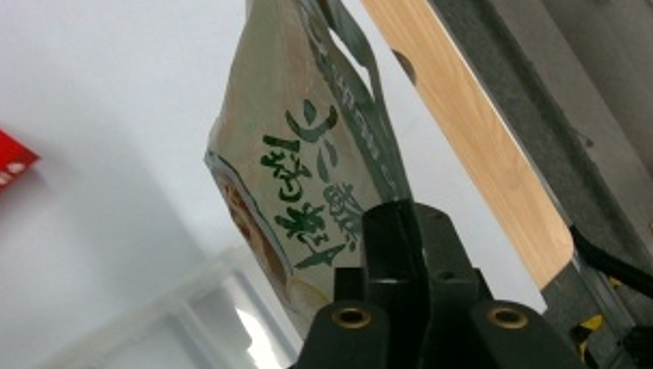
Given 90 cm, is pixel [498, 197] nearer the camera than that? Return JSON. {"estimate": true}
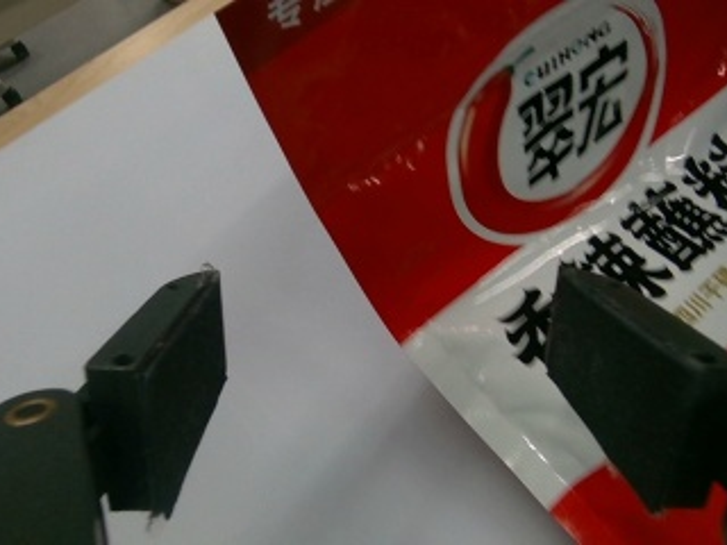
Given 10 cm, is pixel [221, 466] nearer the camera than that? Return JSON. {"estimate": false}
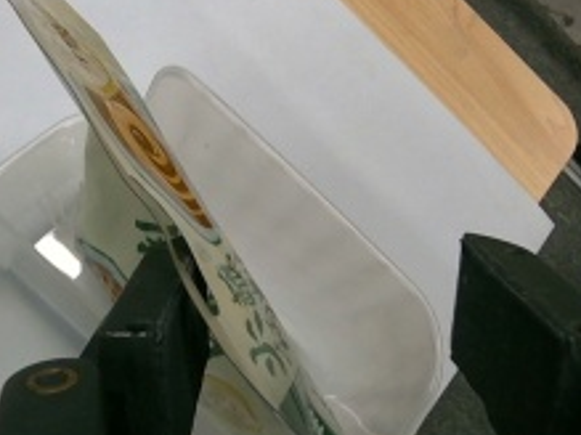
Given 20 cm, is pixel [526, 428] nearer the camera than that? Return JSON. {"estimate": true}
